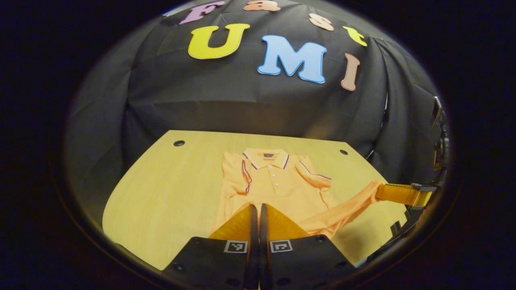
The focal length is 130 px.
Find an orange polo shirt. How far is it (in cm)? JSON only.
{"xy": [271, 177], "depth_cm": 41.2}
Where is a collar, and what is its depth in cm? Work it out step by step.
Pixel: (260, 156)
Opposite edges: (247, 158), (287, 159)
Size in pixels = sqrt((287 - 247)^2 + (159 - 158)^2) = 40 px
True size: about 16.2 cm
Depth = focal length * true size / size in pixels = 130 * 16.2 / 40 = 52.6 cm
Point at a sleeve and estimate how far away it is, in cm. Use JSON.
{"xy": [321, 181], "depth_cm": 35.8}
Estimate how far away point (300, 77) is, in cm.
55.2
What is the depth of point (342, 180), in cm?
42.5
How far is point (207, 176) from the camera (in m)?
0.39
